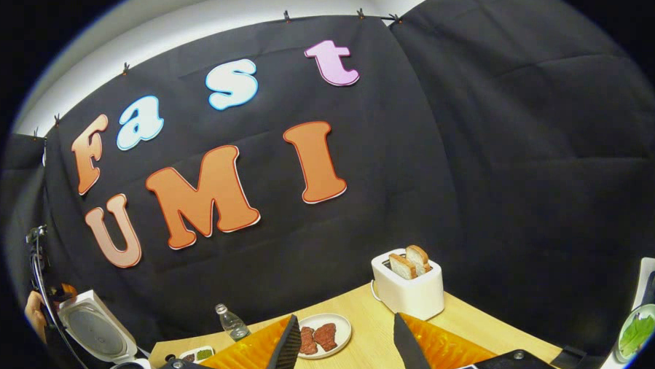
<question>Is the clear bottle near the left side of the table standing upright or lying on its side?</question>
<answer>The clear bottle is standing upright.</answer>
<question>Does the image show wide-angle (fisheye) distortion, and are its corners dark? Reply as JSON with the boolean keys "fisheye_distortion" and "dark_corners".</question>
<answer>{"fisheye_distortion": true, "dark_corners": true}</answer>
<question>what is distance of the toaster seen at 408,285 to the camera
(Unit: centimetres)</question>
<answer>47.3 cm</answer>
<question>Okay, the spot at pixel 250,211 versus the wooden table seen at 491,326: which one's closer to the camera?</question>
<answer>The wooden table seen at 491,326</answer>
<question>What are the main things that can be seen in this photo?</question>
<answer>In view are a black cloth backdrop with colourful letters, a light wooden table, a white toaster with bread, a plate of reddish-brown food, a clear bottle, and two orange gripper fingers.</answer>
